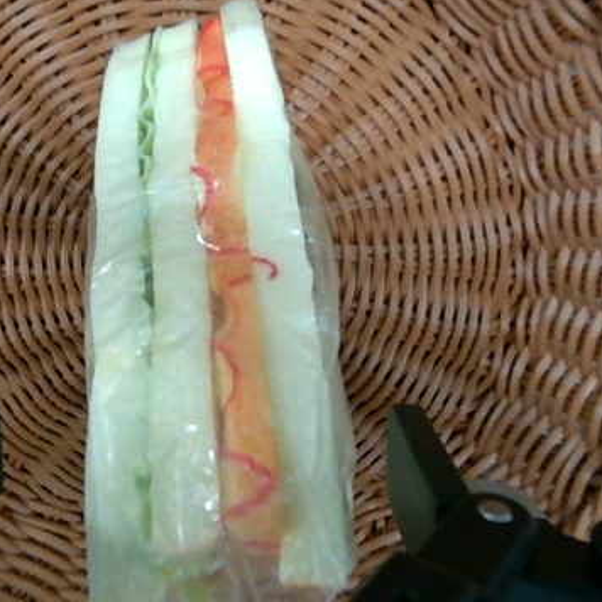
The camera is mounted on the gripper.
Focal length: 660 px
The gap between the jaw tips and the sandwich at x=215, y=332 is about 42 mm.
